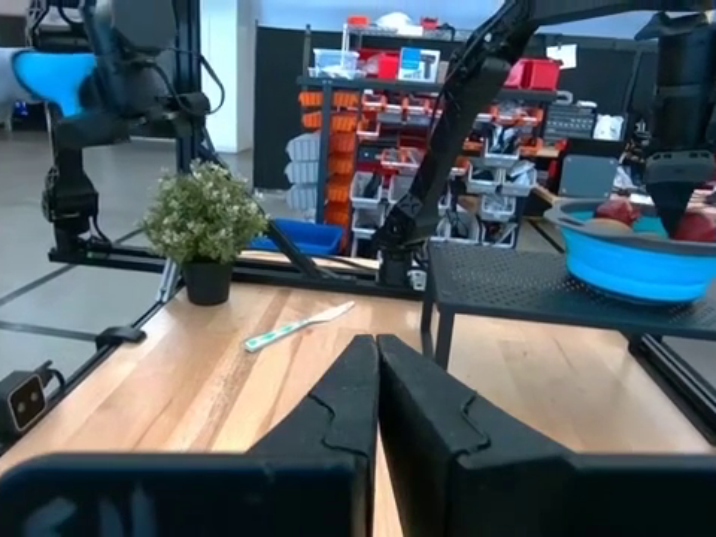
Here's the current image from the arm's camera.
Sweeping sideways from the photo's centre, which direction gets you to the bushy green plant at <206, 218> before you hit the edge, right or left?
left
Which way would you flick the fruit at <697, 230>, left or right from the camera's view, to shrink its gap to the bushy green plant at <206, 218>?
left
